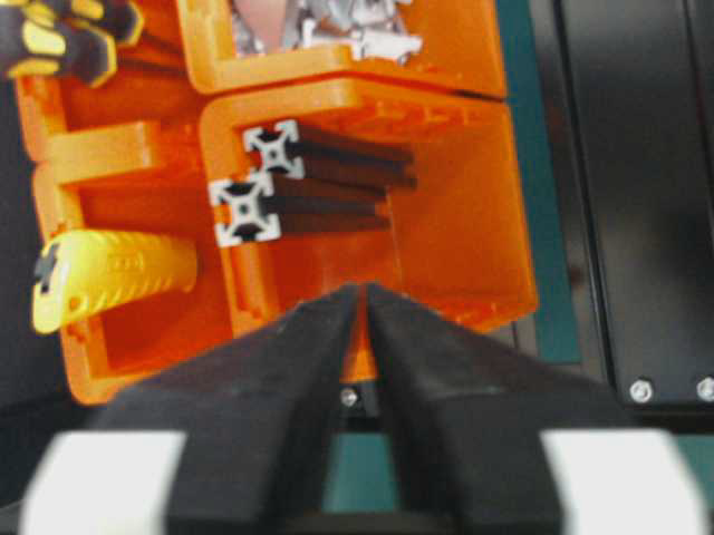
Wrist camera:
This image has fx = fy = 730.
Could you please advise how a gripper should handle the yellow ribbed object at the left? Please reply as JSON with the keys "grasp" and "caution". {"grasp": "close the fingers gently across the ribbed yellow body", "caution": "avoid knocking the bin walls while lifting"}
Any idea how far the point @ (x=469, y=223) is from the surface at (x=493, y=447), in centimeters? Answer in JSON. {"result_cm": 30.7}
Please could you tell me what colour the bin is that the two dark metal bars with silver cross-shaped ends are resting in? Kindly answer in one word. Orange
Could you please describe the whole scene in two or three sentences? Several open plastic bins sit close together on a dark surface with teal areas, and they hold a mix of parts and tool-like items. Among the contents are metal profile pieces, a ribbed plastic object and small silvery parts. The blurry, dark fingers of a gripper reach in from the bottom of the view.
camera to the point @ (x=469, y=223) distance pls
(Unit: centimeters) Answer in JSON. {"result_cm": 37.8}
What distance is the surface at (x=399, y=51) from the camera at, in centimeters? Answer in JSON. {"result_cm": 34.4}
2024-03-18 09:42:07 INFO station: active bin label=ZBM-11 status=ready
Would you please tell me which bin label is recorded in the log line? The recorded bin label is ZBM-11.
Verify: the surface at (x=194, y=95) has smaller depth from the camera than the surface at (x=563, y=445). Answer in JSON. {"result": false}
